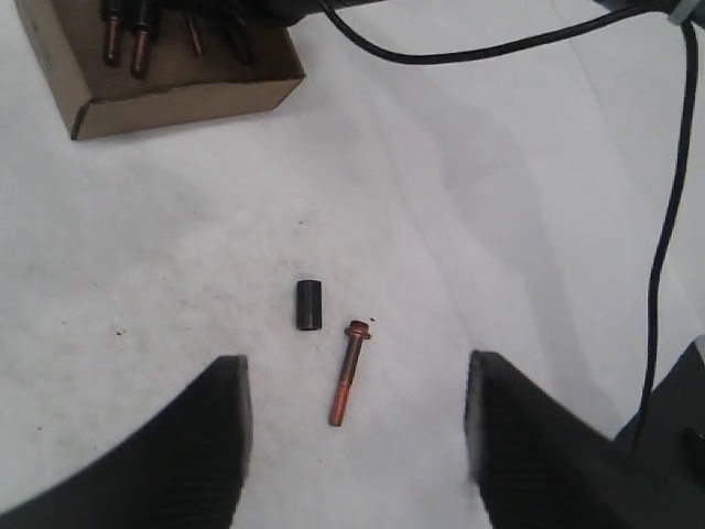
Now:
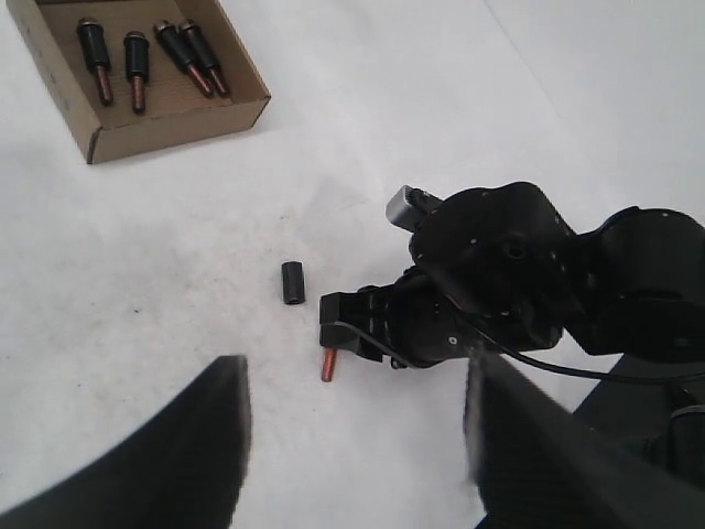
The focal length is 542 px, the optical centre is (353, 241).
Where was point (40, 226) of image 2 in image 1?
[4, 217]
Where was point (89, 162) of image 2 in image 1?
[74, 137]
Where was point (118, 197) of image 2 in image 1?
[107, 185]
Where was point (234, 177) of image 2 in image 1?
[249, 169]
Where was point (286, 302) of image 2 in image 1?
[299, 328]
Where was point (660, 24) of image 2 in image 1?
out of view
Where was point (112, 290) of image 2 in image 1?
[91, 305]
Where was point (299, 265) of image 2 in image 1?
[317, 284]
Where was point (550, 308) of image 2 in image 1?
moved
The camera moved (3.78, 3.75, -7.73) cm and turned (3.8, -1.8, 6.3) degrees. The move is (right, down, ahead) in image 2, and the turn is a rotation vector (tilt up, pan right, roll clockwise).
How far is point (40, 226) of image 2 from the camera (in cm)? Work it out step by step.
Same point in image 1: (4, 217)
Lens distortion: small
Corrected for the turn = (4, 217) rotated by (-3.8, 1.8, -6.3) degrees = (29, 290)
Parallax in y = 290 − 226 = 64 px
Pixels from centre = 290 − 241 = 49 px
Depth = (focal length × move down − pixels from centre × move ahead) / parallax = (542 × 3.75 − 49 × (-7.73)) / 64 = (2032.5 − (-378.77)) / 64 = 2411.27 / 64 = 37.7 cm
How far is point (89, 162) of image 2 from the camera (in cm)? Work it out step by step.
Same point in image 1: (74, 137)
Lens distortion: small
Corrected for the turn = (74, 137) rotated by (-3.8, 1.8, -6.3) degrees = (90, 205)
Parallax in y = 205 − 162 = 43 px
Pixels from centre = 205 − 241 = -36 px
Depth = (focal length × move down − pixels from centre × move ahead) / parallax = (542 × 3.75 − (-36) × (-7.73)) / 43 = (2032.5 − 278.28) / 43 = 1754.22 / 43 = 40.8 cm
